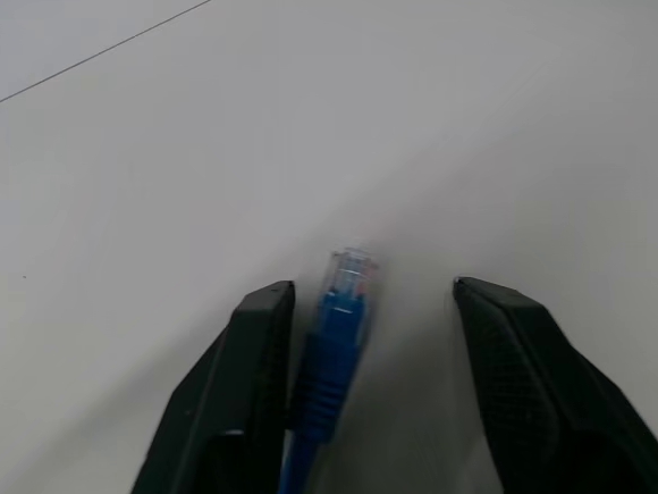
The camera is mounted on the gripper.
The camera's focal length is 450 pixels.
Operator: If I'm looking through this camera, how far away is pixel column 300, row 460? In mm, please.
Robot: 87
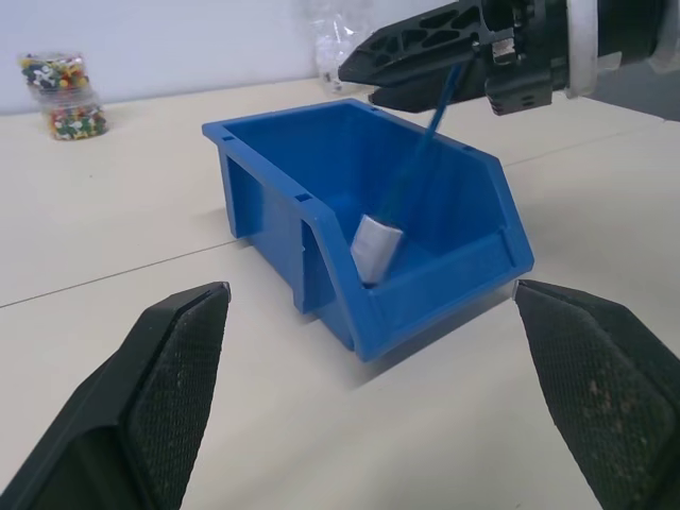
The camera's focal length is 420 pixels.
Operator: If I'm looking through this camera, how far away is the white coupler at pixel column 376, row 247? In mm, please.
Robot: 261
